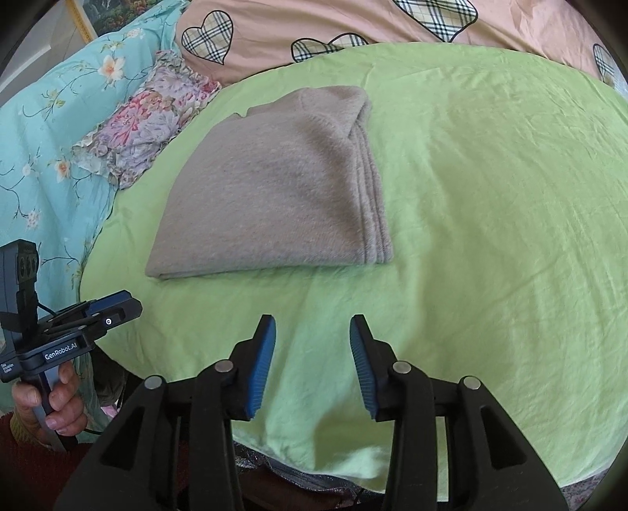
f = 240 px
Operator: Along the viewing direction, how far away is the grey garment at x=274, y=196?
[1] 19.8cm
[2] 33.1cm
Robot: 1
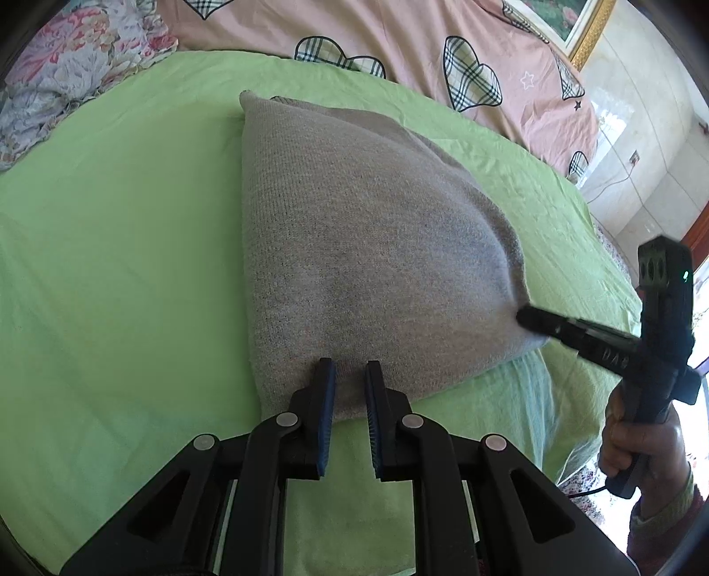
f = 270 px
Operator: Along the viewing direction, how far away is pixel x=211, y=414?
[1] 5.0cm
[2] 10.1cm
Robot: 2
